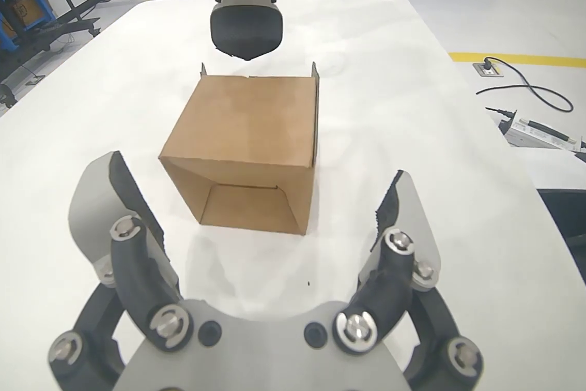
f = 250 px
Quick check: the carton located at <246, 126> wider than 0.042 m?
Yes.

